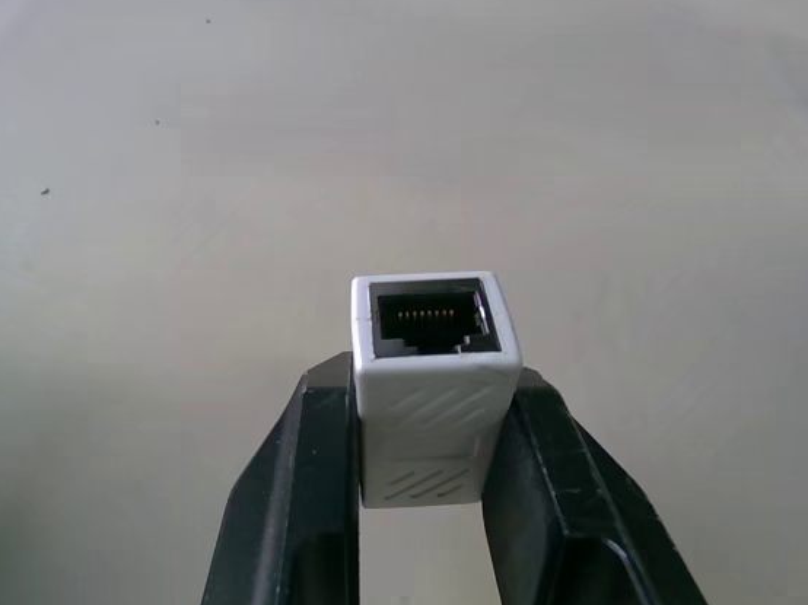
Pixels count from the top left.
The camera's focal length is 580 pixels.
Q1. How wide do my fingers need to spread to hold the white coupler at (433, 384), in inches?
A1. 0.8

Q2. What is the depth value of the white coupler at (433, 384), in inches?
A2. 2.9

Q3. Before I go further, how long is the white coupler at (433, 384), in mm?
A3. 36

